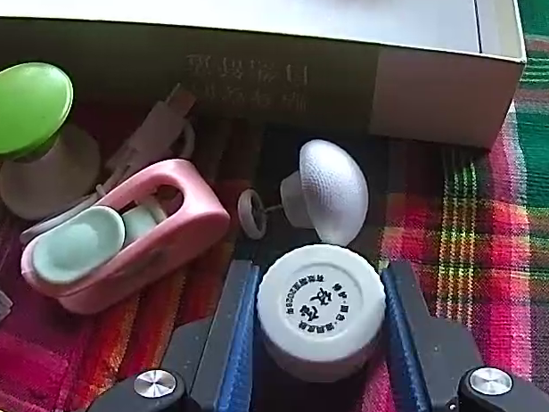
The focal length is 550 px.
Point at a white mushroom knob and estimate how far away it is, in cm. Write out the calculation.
Location: (332, 190)
Opposite edges: (309, 229), (348, 154)
Size in pixels = √((348 - 309)² + (229 - 154)²) = 85 px
True size ≈ 1.9 cm
Depth = focal length × true size / size in pixels = 550 × 1.9 / 85 = 12.3 cm
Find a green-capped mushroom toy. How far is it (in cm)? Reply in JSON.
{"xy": [18, 110], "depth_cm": 12.6}
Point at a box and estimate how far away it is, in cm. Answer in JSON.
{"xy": [176, 70], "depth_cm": 14.8}
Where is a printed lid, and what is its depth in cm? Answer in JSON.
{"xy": [321, 308], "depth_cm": 10.9}
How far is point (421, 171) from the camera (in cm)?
15.1
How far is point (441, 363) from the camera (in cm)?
8.4
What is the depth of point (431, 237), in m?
0.139
